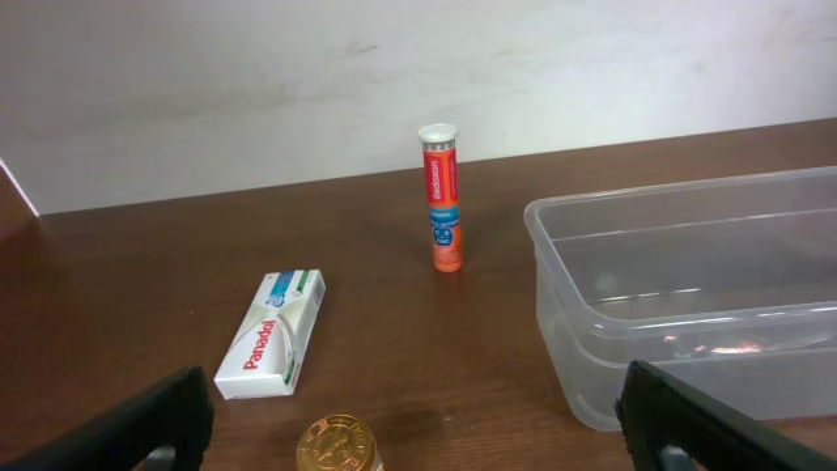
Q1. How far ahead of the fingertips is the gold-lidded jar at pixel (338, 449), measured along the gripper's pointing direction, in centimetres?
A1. The approach depth from the fingertips to the gold-lidded jar at pixel (338, 449) is about 7.1 cm.

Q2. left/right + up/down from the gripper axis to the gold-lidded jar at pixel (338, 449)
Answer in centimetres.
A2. The alignment correction needed for the gold-lidded jar at pixel (338, 449) in the gripper's frame is 4.0 cm to the left and 11.4 cm down.

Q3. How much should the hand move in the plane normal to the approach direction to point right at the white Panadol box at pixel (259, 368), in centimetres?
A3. The alignment correction needed for the white Panadol box at pixel (259, 368) in the tool frame is 11.1 cm to the left and 14.0 cm down.

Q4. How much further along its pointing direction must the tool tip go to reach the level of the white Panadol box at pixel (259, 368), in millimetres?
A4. Along where the gripper points, the separation between its tips and the white Panadol box at pixel (259, 368) is 153 mm.

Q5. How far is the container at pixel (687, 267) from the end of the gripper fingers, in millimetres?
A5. The container at pixel (687, 267) is located 328 mm from the end effector's fingertips.

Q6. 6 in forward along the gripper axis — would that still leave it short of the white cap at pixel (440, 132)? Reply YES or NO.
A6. YES

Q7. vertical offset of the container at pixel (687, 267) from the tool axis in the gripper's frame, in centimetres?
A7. The up/down move of the end effector in its own frame that lines it up with the container at pixel (687, 267) is 10.0 cm down.

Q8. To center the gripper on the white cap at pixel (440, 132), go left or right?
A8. Aligning the TCP with the white cap at pixel (440, 132) requires a shift to the right.

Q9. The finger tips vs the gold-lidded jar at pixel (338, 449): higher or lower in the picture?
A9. In the picture, the finger tips appear higher than the gold-lidded jar at pixel (338, 449).

